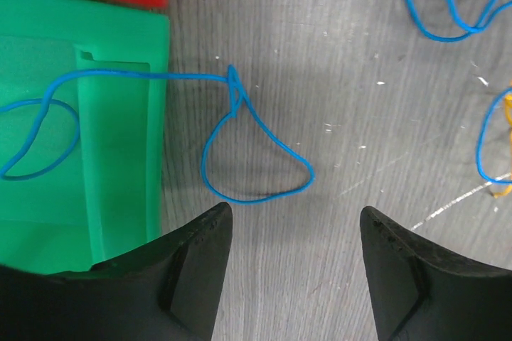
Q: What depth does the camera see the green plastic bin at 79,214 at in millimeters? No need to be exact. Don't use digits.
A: one hundred fifty-six millimetres
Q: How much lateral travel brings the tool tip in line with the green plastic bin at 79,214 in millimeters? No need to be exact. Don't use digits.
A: one hundred eleven millimetres left
